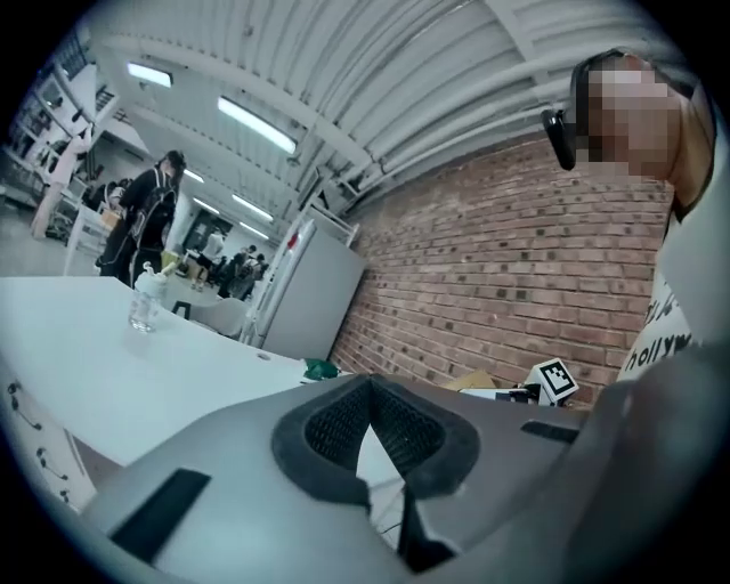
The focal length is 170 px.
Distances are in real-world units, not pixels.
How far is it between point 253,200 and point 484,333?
5.317 metres

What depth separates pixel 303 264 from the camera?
3.680 feet

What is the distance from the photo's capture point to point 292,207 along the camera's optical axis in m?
3.670

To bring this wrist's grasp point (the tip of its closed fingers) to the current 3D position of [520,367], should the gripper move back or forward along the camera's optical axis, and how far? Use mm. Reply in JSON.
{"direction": "forward", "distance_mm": 346}

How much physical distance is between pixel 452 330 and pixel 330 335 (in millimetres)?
882

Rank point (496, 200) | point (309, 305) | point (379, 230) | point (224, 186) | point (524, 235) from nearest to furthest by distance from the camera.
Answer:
point (524, 235), point (496, 200), point (309, 305), point (379, 230), point (224, 186)

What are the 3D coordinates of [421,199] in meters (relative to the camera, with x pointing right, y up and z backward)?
(0.461, 0.786, -1.338)

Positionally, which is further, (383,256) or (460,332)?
(383,256)

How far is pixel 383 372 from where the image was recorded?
91.4cm

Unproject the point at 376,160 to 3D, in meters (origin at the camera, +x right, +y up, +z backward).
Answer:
(0.097, 1.334, -1.512)

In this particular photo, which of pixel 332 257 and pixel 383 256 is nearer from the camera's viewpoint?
pixel 332 257

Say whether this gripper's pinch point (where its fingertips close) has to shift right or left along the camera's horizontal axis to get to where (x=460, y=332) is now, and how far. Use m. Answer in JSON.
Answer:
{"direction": "right", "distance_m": 0.400}

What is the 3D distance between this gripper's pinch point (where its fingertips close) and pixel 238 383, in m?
0.466

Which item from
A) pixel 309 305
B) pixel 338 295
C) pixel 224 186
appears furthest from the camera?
pixel 224 186

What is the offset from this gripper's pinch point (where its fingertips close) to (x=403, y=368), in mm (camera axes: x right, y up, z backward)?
(176, -351, -726)

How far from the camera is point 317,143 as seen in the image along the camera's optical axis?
6.152 feet

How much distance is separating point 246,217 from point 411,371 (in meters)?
5.520

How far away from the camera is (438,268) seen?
931mm

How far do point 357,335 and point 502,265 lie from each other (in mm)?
993

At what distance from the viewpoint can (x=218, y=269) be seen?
3965 mm

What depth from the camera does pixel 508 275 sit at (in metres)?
0.618

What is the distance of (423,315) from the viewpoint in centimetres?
88.4

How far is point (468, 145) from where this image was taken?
1070 mm

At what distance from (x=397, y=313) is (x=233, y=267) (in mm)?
4503

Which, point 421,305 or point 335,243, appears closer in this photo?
point 421,305

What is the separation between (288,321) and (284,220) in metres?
4.194

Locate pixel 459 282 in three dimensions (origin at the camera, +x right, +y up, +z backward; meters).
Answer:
(0.456, 0.043, -0.800)
